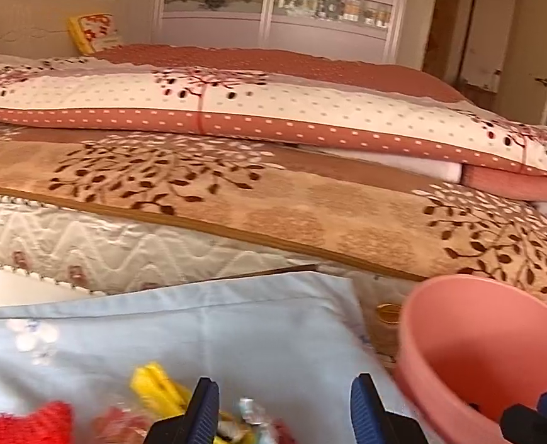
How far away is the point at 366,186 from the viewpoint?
0.611 m

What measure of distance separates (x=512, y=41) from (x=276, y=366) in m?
3.606

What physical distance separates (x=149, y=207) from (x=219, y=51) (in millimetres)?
1330

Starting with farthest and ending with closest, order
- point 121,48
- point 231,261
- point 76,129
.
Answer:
point 121,48
point 76,129
point 231,261

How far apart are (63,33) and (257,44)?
4.487 feet

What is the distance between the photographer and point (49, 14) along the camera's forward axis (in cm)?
143.1

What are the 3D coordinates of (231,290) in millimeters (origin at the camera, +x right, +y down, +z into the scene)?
(-39, 62, 349)

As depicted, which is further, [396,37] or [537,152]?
[396,37]

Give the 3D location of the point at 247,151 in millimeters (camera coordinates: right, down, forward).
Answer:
(-48, -129, 697)

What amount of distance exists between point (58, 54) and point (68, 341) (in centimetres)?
183.5

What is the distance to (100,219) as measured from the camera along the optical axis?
0.572 metres

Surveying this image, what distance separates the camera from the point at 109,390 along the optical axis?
24.4 centimetres

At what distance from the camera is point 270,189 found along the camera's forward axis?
0.571 meters

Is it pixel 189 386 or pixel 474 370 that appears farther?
pixel 474 370

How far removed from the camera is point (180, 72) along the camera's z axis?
29.76 inches

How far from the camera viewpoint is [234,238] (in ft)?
1.717

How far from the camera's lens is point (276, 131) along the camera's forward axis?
702 mm

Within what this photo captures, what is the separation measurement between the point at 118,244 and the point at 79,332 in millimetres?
316

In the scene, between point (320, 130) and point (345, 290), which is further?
point (320, 130)

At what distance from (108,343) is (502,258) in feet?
1.659

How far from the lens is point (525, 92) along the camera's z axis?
242.8cm

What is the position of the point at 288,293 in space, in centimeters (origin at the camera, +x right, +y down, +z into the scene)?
(1.4, 6.7, 36.3)

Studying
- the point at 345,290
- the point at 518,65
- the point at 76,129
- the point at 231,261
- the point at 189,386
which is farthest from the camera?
the point at 518,65
